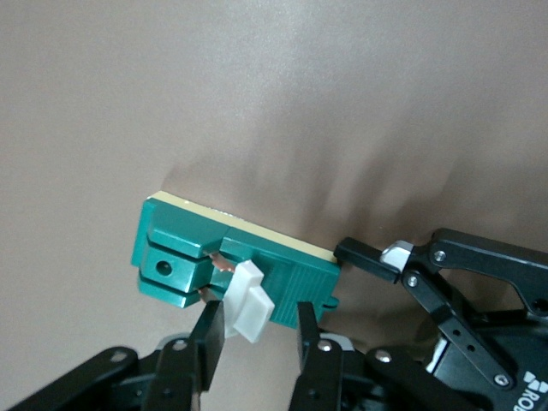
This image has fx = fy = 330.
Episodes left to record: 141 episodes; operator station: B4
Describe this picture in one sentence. Black robot gripper fingers reach toward a teal device with a white handle and copper-coloured metal parts on a plain brownish-grey surface, with another black robot arm at the right.
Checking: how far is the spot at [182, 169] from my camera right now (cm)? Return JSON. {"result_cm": 20.3}
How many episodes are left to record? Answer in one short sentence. There are 141 episodes left to record.
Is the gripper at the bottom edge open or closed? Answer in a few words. It is open.
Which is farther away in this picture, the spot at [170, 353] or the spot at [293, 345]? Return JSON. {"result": "spot at [293, 345]"}
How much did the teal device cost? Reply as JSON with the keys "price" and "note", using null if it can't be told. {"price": null, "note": "The photo doesn't show what the device cost."}
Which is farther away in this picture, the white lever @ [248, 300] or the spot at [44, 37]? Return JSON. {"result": "spot at [44, 37]"}
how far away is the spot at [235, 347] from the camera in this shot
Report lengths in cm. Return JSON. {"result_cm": 23.3}
